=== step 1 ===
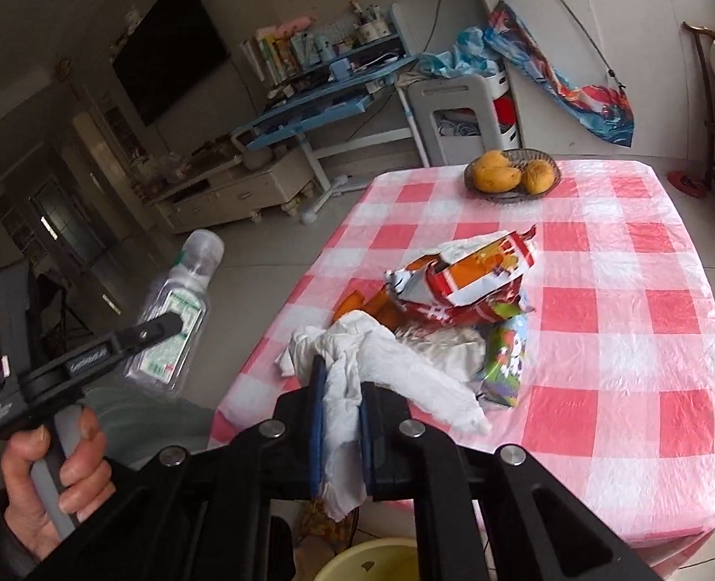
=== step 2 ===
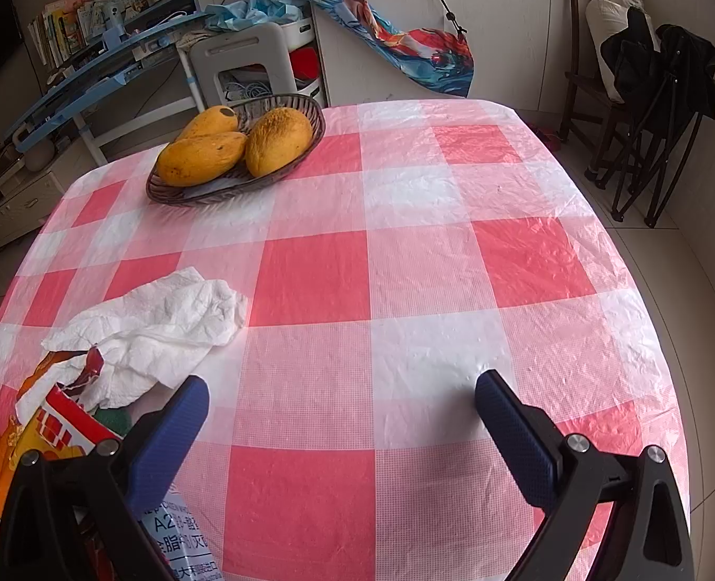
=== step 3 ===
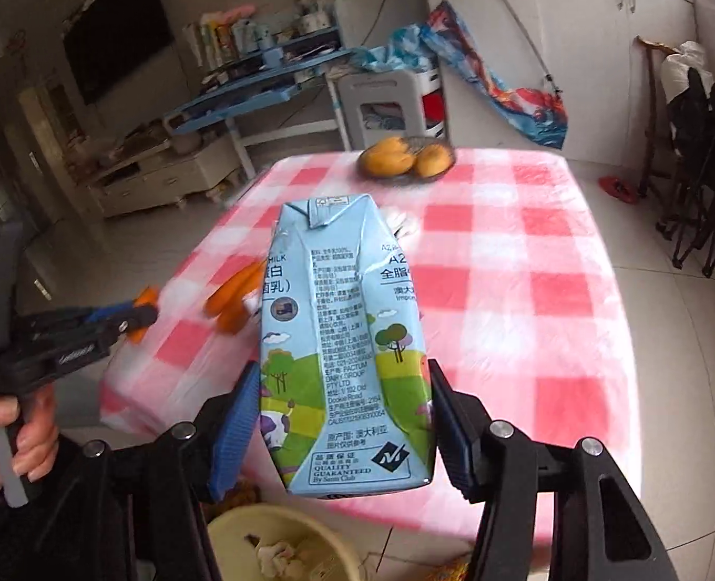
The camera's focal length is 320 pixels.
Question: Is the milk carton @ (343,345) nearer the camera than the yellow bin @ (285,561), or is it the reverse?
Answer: Going with the milk carton.

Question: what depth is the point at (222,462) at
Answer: About 6.8 centimetres from the camera.

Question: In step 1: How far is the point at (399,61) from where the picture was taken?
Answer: Approximately 96.4 centimetres.

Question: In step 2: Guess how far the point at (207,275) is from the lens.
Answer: 16.2 centimetres, roughly.

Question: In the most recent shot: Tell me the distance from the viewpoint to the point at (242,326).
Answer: It's roughly 28.3 centimetres from the lens.

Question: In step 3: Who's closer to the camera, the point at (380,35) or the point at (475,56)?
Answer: That's the point at (475,56).

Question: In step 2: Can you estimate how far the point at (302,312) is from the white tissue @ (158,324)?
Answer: Roughly 7.5 centimetres.

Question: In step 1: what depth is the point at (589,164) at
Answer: The camera is 37.4 centimetres from the point at (589,164).

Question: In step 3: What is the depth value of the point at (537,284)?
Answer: Depth: 25.0 centimetres.

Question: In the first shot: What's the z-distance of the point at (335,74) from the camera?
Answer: Around 100.0 centimetres.

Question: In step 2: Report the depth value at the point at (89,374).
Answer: I'd say 10.5 centimetres.

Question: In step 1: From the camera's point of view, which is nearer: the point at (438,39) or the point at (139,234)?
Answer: The point at (438,39).

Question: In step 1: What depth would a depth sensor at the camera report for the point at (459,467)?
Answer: Close to 6.4 centimetres.

